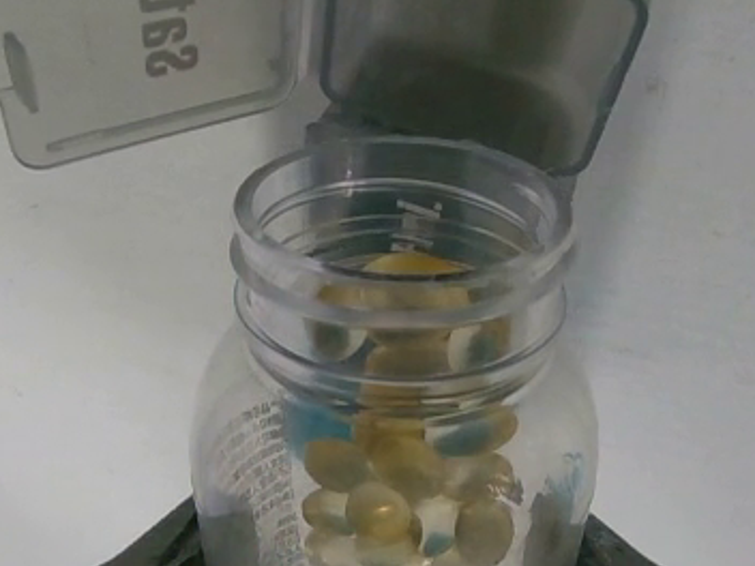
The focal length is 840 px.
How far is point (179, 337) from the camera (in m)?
0.212
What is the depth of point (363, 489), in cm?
9.2
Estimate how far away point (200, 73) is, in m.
0.104
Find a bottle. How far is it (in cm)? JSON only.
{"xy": [393, 438], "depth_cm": 9.1}
